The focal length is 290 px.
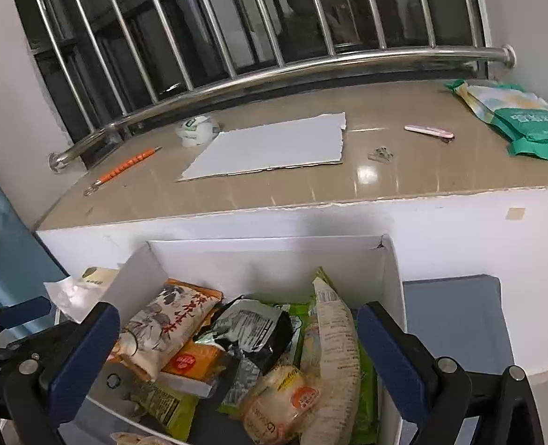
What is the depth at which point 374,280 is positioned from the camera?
11.12 inches

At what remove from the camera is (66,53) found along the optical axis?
23.87 inches

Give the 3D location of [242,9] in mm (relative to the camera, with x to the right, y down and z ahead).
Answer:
(-60, -538, 580)

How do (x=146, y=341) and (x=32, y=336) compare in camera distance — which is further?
(x=146, y=341)

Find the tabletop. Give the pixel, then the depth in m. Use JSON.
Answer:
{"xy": [456, 320], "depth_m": 0.275}

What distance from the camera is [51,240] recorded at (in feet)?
1.608

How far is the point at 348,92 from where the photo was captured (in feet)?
2.143

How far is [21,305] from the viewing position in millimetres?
174

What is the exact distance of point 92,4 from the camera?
0.553 m

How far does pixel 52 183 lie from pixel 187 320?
628mm

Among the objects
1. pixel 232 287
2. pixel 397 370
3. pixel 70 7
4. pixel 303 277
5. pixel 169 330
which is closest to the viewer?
pixel 397 370

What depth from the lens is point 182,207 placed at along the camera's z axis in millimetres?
388

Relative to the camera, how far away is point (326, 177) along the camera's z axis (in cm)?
35.5

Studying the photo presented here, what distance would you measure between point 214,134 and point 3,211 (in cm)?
50.9

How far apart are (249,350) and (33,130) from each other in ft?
2.510

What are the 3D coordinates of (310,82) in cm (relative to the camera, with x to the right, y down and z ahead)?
(11.4, -39.2, 74.5)

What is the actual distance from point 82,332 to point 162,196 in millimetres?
388

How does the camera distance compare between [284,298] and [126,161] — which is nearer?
[284,298]
